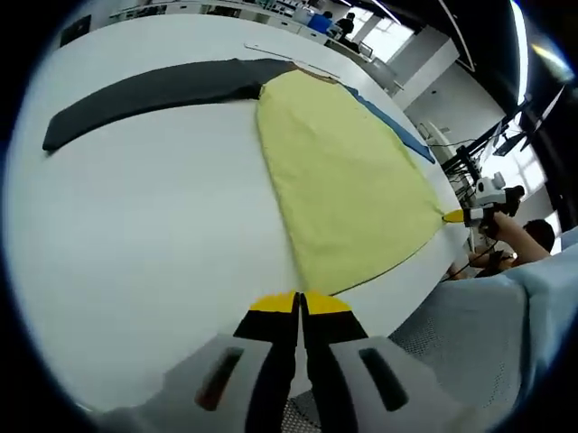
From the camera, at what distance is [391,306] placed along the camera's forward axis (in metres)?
0.160

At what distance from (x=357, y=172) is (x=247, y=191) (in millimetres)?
144

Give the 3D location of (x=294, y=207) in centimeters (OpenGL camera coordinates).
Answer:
(-0.3, 0.4, -15.9)

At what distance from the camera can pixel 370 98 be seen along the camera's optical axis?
0.483 metres

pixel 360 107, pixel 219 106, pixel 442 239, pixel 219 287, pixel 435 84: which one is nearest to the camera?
pixel 219 287

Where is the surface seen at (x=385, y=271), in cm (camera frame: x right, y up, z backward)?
(9.0, -6.3, -17.7)

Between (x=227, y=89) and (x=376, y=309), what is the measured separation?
0.294m

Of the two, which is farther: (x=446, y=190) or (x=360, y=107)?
(x=446, y=190)

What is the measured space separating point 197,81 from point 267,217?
204mm

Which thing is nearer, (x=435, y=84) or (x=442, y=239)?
(x=442, y=239)

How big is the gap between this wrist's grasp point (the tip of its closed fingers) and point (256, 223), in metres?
0.052

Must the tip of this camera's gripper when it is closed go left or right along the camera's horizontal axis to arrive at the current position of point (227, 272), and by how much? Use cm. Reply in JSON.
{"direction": "left", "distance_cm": 4.3}

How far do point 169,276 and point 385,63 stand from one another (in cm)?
321.7

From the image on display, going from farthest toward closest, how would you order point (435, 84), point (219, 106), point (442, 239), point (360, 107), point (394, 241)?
1. point (435, 84)
2. point (360, 107)
3. point (442, 239)
4. point (394, 241)
5. point (219, 106)

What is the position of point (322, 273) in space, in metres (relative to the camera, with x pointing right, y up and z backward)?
(0.019, -0.049, -0.143)

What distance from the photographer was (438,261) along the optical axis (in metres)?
0.249

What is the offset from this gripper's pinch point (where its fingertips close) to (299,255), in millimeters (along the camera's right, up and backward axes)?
(3, 17, -17)

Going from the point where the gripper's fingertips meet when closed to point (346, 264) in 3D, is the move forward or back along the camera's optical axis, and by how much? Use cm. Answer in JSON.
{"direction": "forward", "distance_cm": 3.3}

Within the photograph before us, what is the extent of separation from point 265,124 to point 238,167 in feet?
0.220

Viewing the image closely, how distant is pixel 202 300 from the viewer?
9.6 cm

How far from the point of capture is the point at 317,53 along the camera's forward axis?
20.97 inches

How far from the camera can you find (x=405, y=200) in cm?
26.5

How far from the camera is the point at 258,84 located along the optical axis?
21.1 centimetres

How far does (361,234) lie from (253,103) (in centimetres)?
19.7

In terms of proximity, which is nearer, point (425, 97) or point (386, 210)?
point (386, 210)

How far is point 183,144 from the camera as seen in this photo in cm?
13.5

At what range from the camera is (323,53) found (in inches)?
23.29
